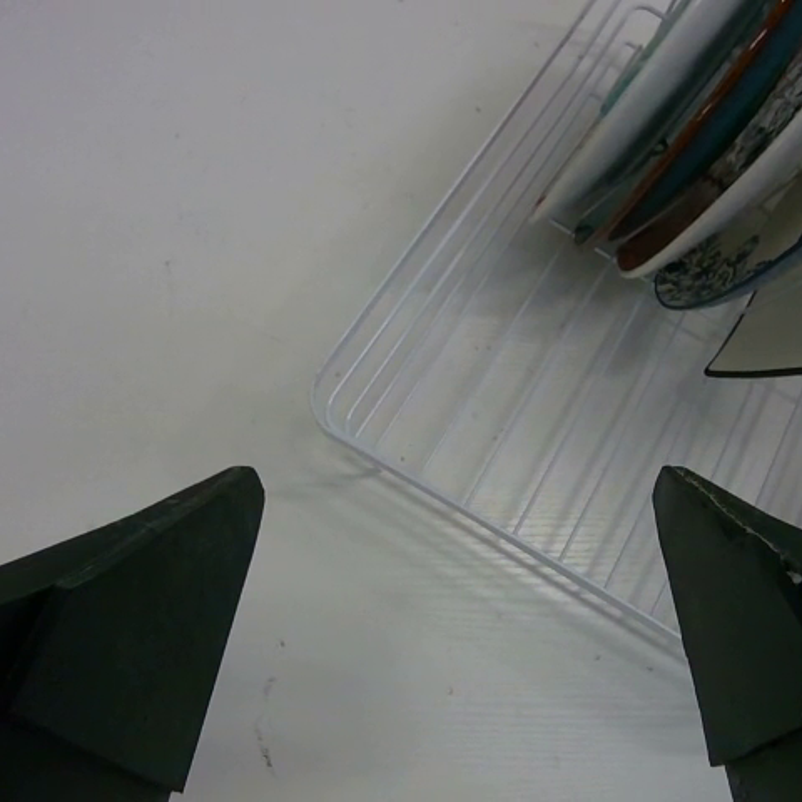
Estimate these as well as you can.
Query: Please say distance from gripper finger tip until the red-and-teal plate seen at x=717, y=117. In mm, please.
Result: 221mm
